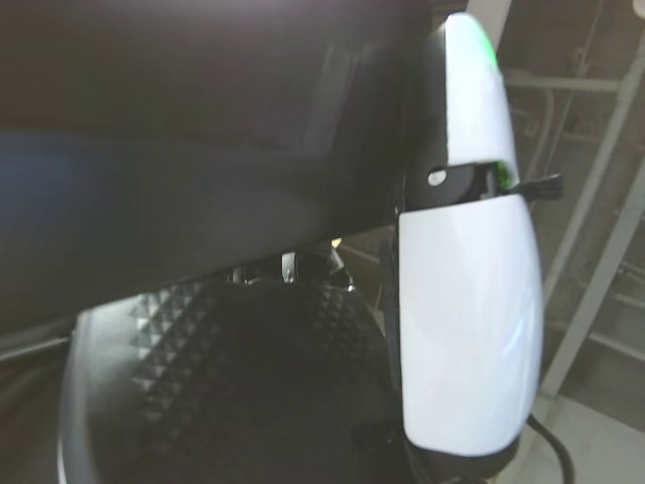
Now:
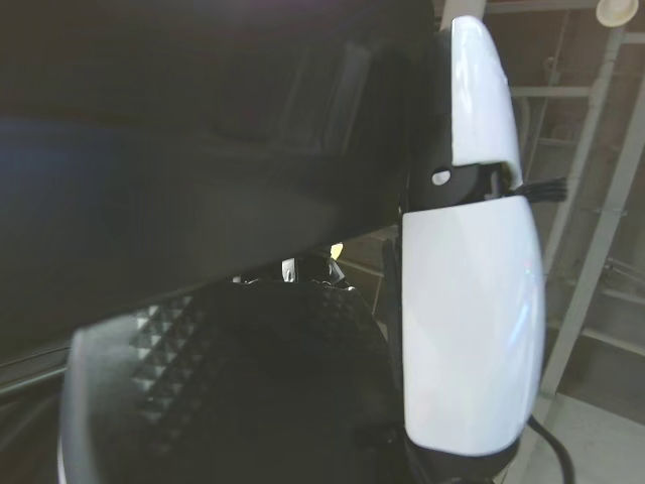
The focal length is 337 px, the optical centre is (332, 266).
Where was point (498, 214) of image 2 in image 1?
moved
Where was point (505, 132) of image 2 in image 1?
moved
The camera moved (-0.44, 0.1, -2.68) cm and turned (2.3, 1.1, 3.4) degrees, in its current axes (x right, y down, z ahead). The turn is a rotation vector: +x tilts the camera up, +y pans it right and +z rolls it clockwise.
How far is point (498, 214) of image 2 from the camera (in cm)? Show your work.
In image 1: it moved, so can't triangulate
Depth by eye ≈ 6.6 cm
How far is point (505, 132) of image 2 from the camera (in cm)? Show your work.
In image 1: it moved, so can't triangulate
Depth by eye ≈ 7.5 cm
